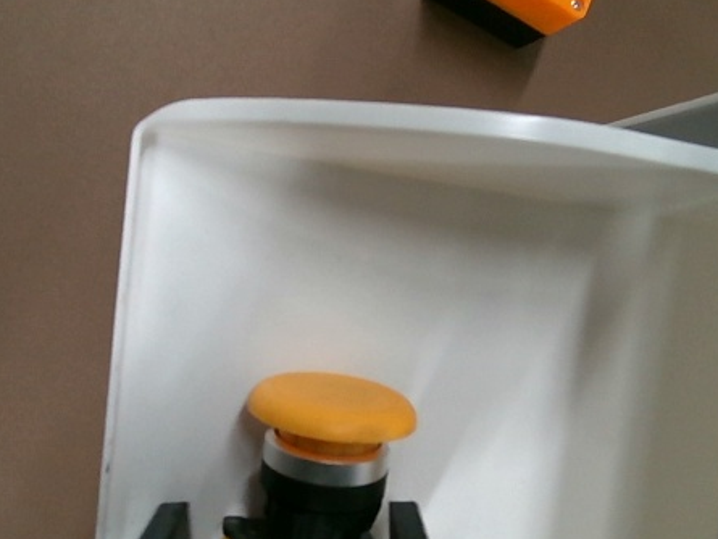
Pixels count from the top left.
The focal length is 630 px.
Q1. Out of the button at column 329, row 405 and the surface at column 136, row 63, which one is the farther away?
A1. The surface at column 136, row 63.

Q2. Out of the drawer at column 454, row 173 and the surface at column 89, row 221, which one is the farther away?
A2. The surface at column 89, row 221.

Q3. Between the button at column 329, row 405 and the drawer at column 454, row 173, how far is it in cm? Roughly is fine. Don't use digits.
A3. Six centimetres.

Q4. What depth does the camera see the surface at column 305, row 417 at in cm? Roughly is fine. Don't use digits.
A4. Fourteen centimetres.

